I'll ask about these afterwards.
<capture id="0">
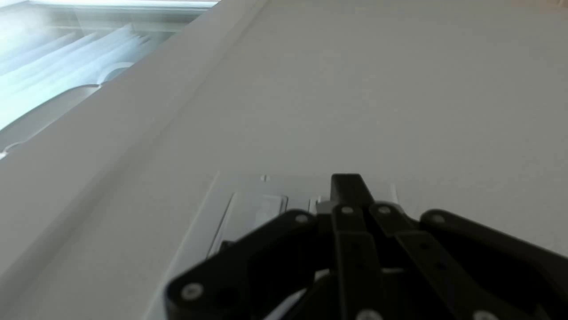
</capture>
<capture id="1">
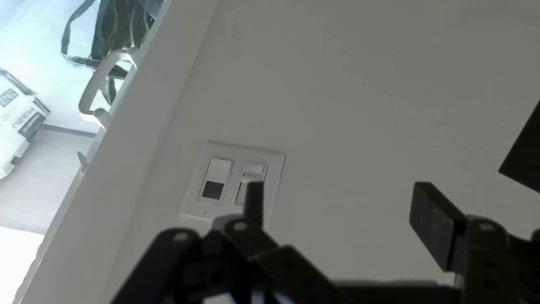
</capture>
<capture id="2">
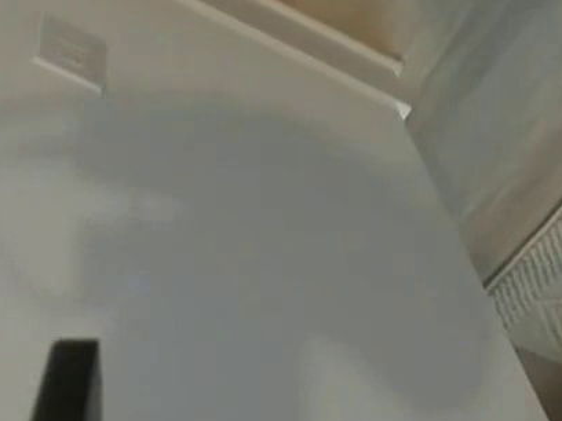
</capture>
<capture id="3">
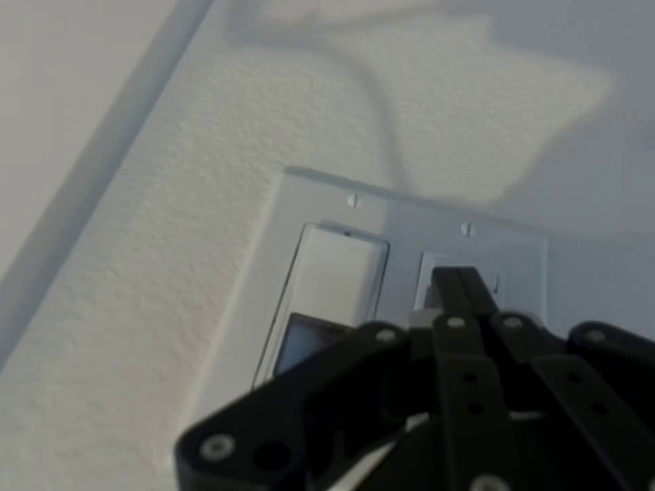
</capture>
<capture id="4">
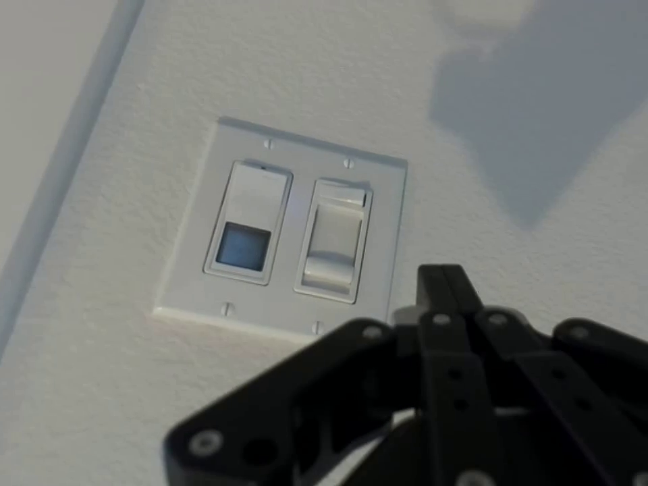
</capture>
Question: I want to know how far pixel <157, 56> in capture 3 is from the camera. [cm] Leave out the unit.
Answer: 23.2

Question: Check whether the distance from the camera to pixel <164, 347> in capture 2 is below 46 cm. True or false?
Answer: False.

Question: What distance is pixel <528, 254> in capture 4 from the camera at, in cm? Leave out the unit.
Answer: 29.0

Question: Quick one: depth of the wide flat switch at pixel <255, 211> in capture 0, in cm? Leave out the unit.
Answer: 18.2

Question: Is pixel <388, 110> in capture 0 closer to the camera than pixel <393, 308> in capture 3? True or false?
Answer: False.

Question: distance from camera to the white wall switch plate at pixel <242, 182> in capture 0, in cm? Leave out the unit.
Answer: 20.5

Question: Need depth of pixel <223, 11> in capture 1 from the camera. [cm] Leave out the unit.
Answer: 65.0

